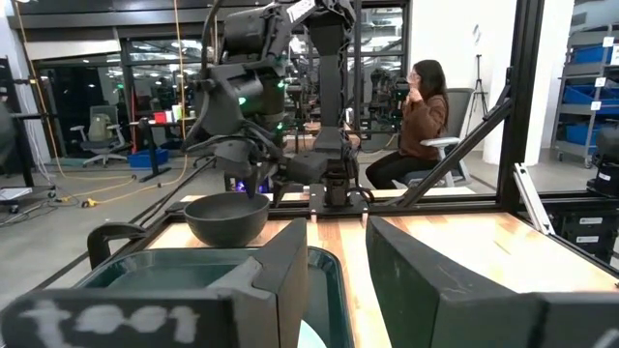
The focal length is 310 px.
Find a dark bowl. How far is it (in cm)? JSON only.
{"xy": [211, 211], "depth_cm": 61.7}
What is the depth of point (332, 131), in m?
0.622
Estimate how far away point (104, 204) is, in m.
3.235
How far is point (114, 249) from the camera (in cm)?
56.1
